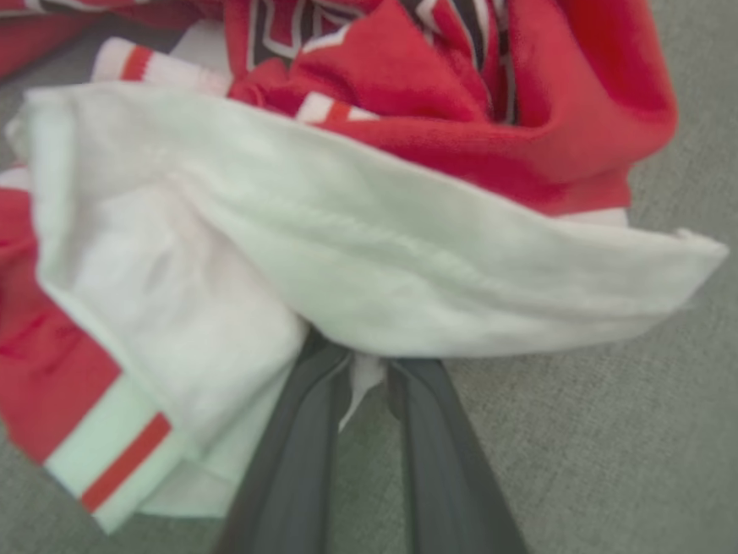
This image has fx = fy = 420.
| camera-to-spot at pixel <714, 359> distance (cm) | 13.8 |
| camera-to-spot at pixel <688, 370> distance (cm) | 13.4 |
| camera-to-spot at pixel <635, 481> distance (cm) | 12.6 |
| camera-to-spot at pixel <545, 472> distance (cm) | 11.9 |
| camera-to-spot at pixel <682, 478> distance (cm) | 13.2 |
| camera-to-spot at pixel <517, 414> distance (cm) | 11.8 |
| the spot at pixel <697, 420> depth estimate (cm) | 13.4 |
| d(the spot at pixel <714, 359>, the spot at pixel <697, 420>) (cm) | 2.1 |
